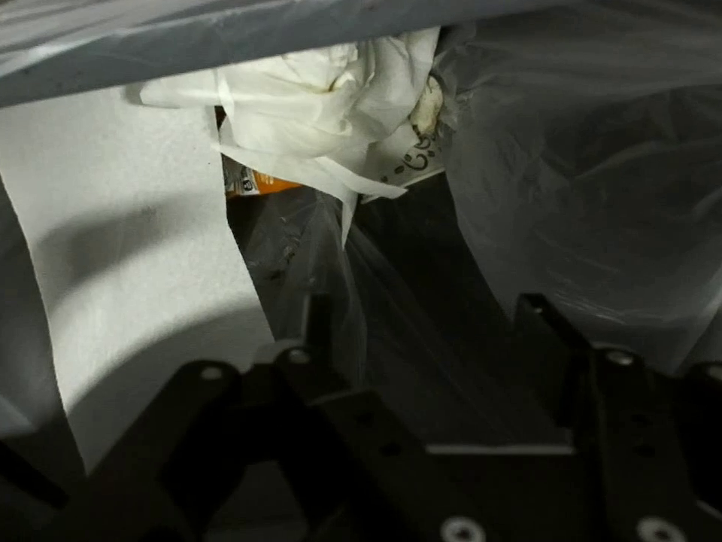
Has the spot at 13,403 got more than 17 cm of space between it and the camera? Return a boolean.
true

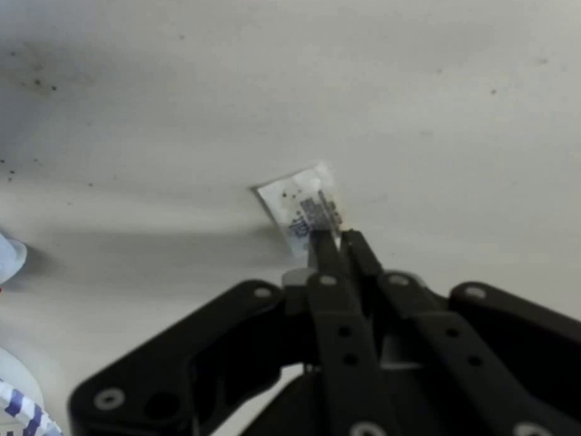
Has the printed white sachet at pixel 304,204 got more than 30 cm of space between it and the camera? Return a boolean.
false

